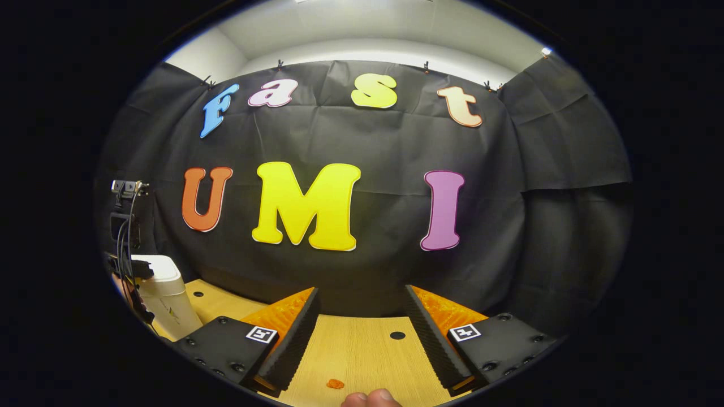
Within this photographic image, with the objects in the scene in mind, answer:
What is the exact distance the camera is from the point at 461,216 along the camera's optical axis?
22.28 inches

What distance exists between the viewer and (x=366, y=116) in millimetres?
599

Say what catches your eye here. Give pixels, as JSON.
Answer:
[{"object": "wooden table", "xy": [362, 350]}]

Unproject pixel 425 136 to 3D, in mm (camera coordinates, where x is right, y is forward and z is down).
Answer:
(238, 603, -310)

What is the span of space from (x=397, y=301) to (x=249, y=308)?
23.25 inches

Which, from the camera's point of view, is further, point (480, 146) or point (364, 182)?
point (480, 146)

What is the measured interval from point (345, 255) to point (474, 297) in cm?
59.4

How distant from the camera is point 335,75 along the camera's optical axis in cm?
59.9

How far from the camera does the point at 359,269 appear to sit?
54.9cm

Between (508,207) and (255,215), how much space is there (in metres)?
0.98

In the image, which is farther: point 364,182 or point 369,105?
point 369,105

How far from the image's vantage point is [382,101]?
616 millimetres

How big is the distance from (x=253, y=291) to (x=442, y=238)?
0.74 metres

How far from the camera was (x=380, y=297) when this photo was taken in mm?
580

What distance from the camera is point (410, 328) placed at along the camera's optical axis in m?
0.53

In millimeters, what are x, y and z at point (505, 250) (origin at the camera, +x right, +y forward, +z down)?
(611, 572, 199)

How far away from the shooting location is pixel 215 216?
1.686 ft

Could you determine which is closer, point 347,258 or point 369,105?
point 347,258
